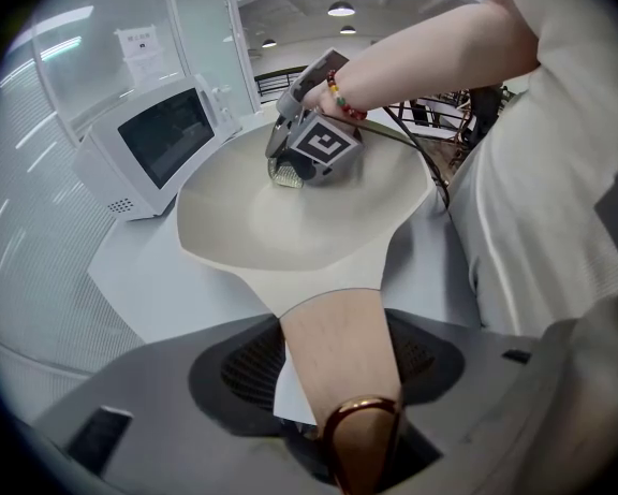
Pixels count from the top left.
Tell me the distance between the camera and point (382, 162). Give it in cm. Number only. 19.1
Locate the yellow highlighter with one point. Can't see any yellow highlighter.
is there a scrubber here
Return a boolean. True
